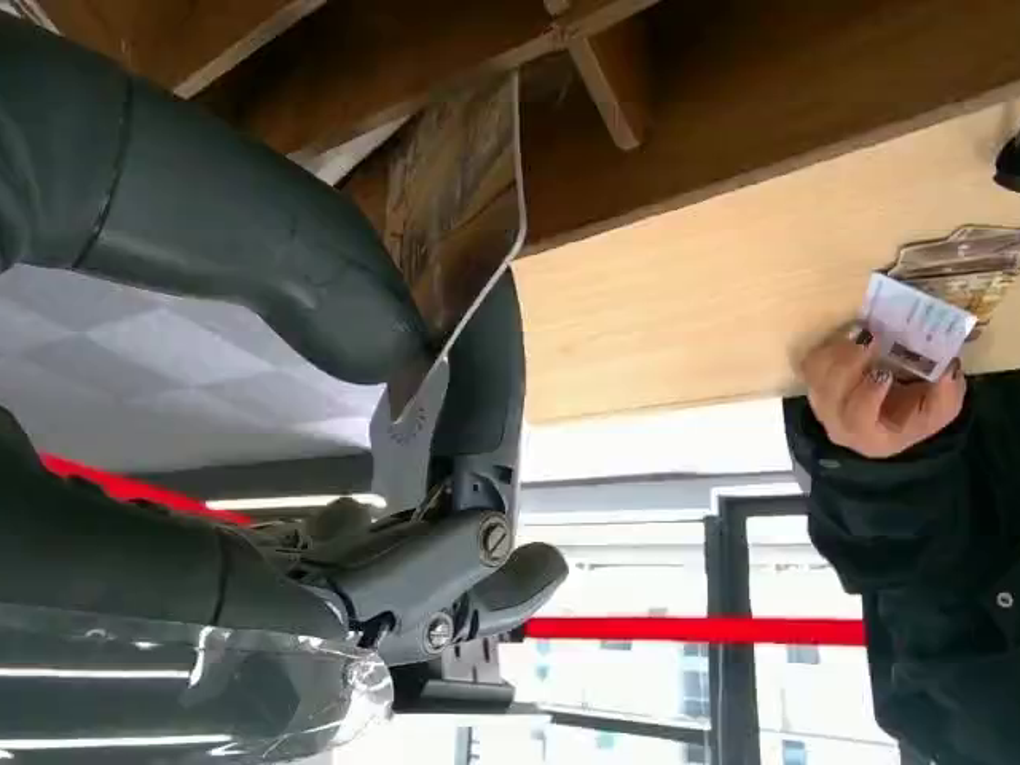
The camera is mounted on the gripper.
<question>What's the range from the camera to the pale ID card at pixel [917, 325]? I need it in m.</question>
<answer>Its depth is about 0.408 meters.</answer>
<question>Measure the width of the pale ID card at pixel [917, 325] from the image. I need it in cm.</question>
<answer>It's about 5.9 centimeters across.</answer>
